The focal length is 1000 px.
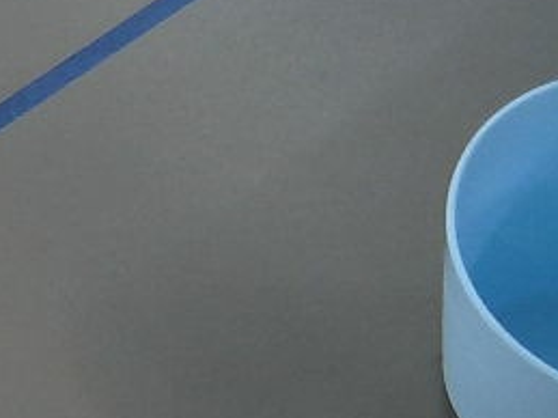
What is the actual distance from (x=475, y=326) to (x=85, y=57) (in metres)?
0.187

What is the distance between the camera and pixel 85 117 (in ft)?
1.096

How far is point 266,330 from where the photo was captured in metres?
0.292

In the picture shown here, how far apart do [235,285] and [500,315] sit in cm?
7.4

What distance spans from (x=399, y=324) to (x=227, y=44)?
0.117m

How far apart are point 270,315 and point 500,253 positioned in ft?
0.222

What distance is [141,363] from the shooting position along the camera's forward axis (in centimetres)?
28.7

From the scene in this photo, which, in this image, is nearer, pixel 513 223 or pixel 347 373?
pixel 513 223

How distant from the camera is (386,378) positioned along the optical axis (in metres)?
0.284

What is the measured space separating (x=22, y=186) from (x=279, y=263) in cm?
8.8

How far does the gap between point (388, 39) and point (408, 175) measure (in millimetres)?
54

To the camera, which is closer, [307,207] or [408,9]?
[307,207]

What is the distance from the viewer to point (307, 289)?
0.981ft

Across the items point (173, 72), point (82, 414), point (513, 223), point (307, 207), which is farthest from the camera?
point (173, 72)

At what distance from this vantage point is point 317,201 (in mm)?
315

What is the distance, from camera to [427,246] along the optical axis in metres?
0.306

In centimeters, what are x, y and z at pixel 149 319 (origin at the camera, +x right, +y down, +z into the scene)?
(-3.8, 3.3, 29.5)

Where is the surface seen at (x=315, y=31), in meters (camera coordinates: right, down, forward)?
(0.012, -0.060, 0.350)

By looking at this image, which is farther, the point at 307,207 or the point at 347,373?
the point at 307,207

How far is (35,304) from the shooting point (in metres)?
0.298

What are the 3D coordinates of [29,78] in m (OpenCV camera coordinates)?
(-0.087, -0.046, 0.343)

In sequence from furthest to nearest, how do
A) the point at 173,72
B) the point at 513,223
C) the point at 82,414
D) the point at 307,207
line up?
the point at 173,72 → the point at 307,207 → the point at 82,414 → the point at 513,223

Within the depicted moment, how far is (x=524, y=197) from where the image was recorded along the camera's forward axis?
252 millimetres
